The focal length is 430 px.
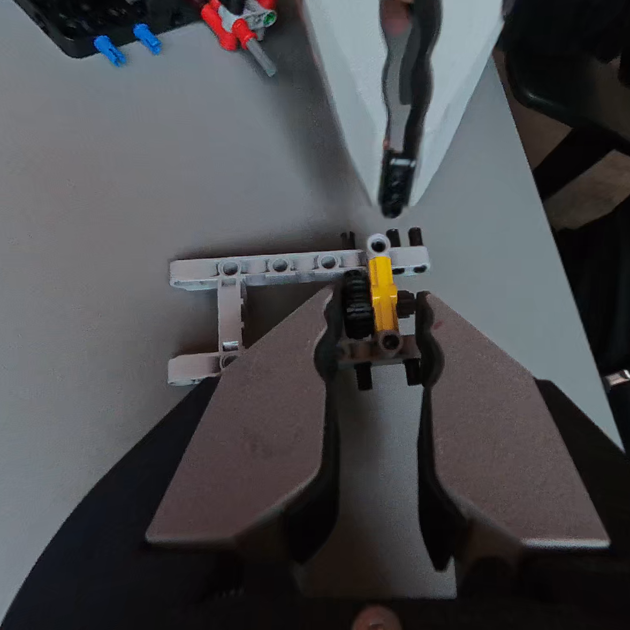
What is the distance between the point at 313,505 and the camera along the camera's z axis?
0.230 ft

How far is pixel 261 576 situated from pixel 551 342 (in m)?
0.210

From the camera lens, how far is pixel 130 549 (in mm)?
66

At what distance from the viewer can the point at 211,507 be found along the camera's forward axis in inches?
2.75

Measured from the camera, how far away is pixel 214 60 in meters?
0.194

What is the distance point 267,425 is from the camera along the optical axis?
0.084 m

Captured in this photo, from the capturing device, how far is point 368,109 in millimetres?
136

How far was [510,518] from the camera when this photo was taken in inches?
2.40

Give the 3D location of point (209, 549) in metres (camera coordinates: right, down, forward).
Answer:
(-0.015, 0.034, 0.064)

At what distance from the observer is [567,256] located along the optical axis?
34.5 centimetres

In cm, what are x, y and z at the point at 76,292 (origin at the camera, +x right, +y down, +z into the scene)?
(-6.9, -0.6, 14.3)

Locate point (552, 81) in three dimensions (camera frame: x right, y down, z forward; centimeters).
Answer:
(20.7, -20.0, 35.3)

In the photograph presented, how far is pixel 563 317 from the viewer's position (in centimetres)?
22.8
